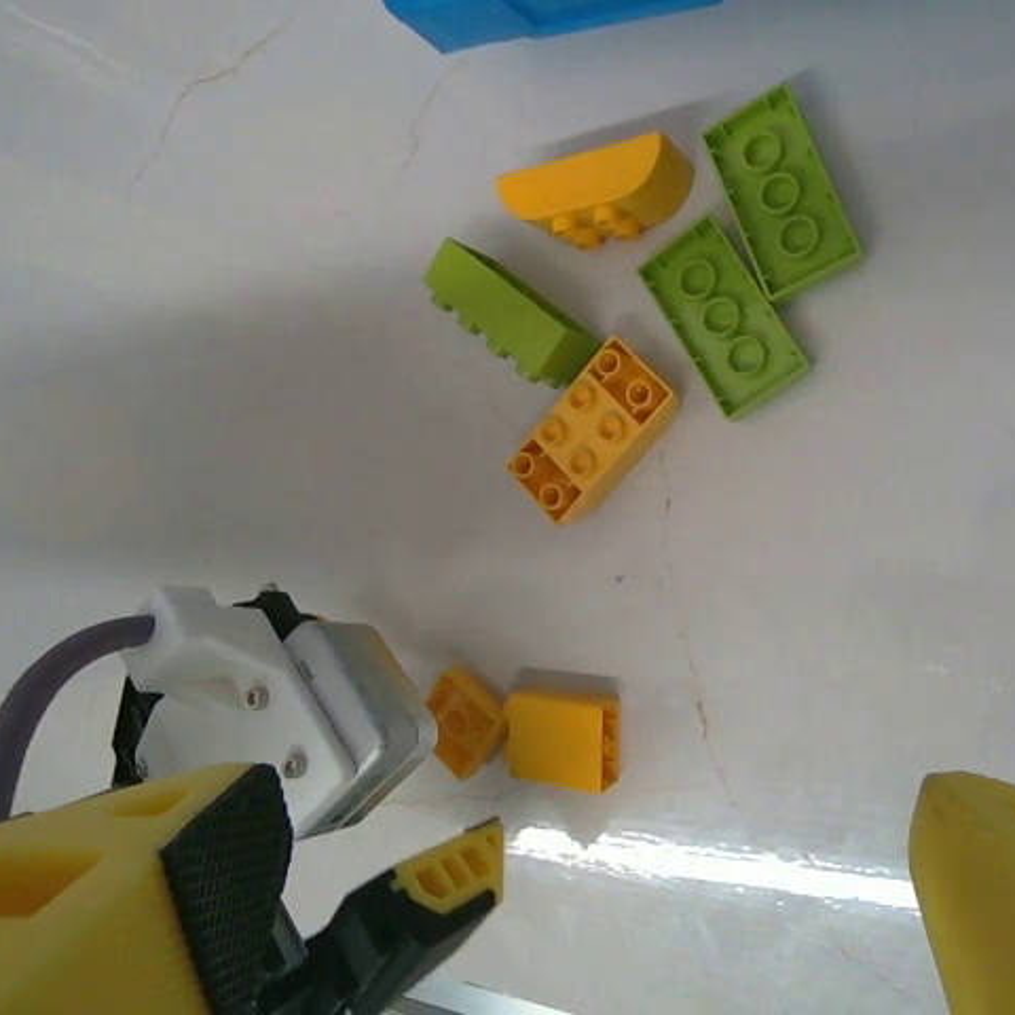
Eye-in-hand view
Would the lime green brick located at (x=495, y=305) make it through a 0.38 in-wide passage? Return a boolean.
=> false
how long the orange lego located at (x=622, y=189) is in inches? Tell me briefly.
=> It's about 2.4 in long.
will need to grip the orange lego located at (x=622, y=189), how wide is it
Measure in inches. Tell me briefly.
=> It measures about 1.1 in.
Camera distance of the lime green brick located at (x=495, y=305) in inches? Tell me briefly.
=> Depth: 11.6 in.
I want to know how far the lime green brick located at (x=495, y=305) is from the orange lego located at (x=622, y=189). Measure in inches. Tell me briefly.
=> About 2.3 in, straight-line.
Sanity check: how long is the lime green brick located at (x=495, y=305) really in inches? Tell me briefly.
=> It's about 2.7 in long.
